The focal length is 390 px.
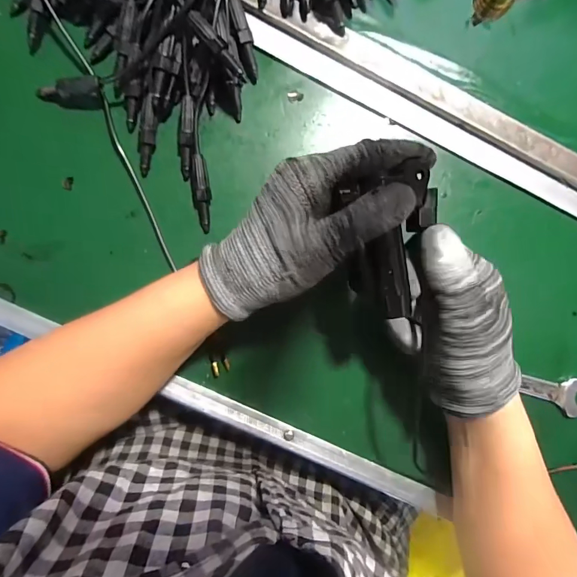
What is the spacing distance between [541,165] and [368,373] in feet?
0.69

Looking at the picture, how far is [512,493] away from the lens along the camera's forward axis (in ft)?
0.80

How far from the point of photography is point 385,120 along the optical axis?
1.004ft

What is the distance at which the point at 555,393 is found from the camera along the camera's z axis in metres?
0.31

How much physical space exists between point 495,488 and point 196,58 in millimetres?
349

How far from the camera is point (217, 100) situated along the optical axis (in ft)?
0.98

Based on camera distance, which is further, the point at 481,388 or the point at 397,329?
the point at 397,329

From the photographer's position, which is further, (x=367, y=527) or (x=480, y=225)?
(x=367, y=527)

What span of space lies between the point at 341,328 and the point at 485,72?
22.6 cm

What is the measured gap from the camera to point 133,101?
0.958ft

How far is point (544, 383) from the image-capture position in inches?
12.03

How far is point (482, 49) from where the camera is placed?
0.987 feet

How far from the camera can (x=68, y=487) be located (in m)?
0.20

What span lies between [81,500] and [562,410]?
347 mm

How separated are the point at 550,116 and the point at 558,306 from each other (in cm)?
15.1

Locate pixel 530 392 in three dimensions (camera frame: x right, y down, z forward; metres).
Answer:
(0.196, 0.084, 0.308)

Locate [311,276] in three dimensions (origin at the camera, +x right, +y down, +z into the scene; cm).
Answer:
(1.3, -0.6, 21.3)

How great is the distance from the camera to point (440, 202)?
1.028 ft

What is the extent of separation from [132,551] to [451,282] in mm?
204

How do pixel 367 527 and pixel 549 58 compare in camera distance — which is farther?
pixel 367 527

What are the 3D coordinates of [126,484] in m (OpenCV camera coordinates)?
(-0.092, 0.112, 0.225)

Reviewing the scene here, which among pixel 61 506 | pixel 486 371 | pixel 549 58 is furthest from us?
pixel 549 58

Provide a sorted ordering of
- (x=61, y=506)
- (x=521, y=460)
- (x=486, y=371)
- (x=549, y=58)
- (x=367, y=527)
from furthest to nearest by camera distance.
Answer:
(x=367, y=527) > (x=549, y=58) > (x=521, y=460) > (x=486, y=371) > (x=61, y=506)
